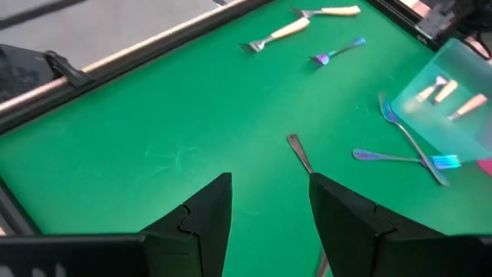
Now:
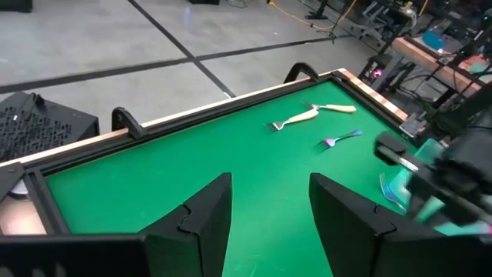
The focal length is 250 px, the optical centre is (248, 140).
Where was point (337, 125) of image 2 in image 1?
[334, 34]
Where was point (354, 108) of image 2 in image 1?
[358, 9]
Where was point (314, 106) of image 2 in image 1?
[305, 13]
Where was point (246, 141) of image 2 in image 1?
[217, 70]
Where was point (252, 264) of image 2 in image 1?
hidden
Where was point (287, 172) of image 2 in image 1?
[267, 103]
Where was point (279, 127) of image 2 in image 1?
[258, 47]
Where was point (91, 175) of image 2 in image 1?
[35, 136]
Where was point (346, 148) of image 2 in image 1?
[343, 64]
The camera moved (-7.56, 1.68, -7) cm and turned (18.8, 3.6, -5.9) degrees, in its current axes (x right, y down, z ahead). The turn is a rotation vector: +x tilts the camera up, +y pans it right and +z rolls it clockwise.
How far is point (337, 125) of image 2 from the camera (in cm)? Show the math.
Same point in image 1: (334, 34)
Lens distortion: small
Without the rotation = (334, 34) rotated by (-18.8, -3.6, 5.9) degrees = (317, 130)
Parallax in x = 317 − 337 = -20 px
Pixels from centre = 317 − 248 = 69 px
Depth = (focal length × move right − pixels from centre × move ahead) / parallax = (250 × (-7.56) − 69 × (-7)) / (-20) = (-1890 − (-483)) / (-20) = -1407 / (-20) = 70.3 cm
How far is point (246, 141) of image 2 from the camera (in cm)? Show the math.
Same point in image 1: (217, 70)
Lens distortion: small
Without the rotation = (217, 70) rotated by (-18.8, -3.6, 5.9) degrees = (205, 150)
Parallax in x = 205 − 246 = -41 px
Pixels from centre = 205 − 248 = -43 px
Depth = (focal length × move right − pixels from centre × move ahead) / parallax = (250 × (-7.56) − (-43) × (-7)) / (-41) = (-1890 − 301) / (-41) = -2191 / (-41) = 53.4 cm
